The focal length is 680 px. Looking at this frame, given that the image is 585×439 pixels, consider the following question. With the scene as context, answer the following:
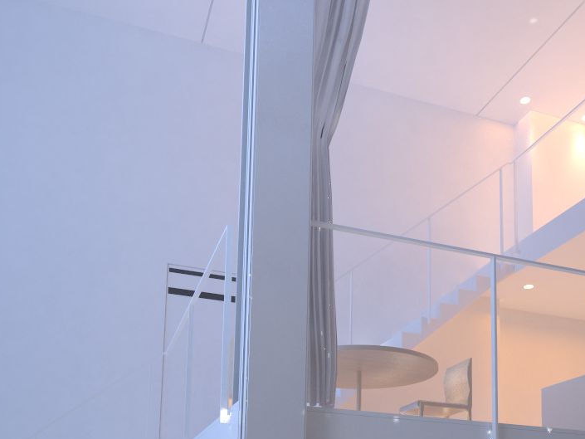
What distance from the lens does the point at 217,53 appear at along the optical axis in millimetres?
4291

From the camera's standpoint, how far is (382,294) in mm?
4000

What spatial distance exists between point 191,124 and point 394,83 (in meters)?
1.25

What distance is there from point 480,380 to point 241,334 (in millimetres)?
2651

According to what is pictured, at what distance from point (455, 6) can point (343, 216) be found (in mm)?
1145

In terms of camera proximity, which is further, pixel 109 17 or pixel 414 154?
pixel 414 154

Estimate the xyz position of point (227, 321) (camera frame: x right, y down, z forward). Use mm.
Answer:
(-171, 260, 1820)

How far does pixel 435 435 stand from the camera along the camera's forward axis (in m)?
1.76

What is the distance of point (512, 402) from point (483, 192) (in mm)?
1323

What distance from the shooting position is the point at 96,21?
413 centimetres

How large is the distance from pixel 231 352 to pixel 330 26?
1.10m

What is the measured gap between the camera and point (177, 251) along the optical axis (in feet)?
12.2

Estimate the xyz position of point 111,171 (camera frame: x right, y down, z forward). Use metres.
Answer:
(-0.92, -0.21, 3.81)

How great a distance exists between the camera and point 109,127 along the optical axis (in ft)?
12.8

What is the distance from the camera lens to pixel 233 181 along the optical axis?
4.00 m

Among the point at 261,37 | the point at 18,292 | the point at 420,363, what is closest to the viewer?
the point at 261,37

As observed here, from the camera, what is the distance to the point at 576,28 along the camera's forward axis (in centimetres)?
404

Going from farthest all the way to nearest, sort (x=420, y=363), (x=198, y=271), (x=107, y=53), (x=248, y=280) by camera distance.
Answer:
(x=107, y=53)
(x=198, y=271)
(x=420, y=363)
(x=248, y=280)

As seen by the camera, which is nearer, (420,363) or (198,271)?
(420,363)

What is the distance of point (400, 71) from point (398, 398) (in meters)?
1.87

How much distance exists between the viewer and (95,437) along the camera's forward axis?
3.20m

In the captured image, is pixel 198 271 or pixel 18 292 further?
pixel 198 271

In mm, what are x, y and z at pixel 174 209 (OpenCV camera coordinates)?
(-613, -31, 3826)
